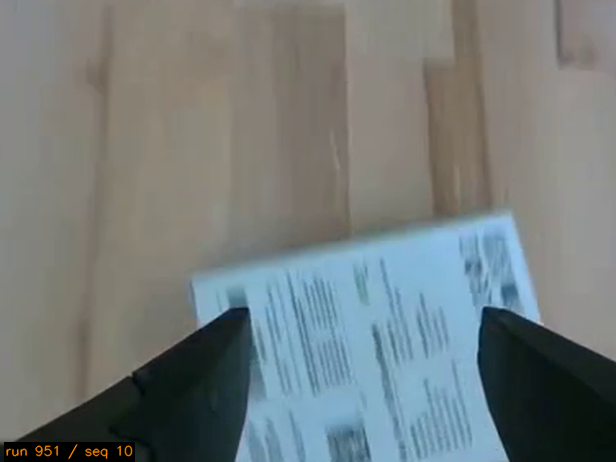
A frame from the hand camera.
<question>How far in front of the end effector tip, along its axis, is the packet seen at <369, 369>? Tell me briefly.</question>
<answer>To be level with the packet seen at <369, 369>, the gripper must still advance 5.9 centimeters.</answer>
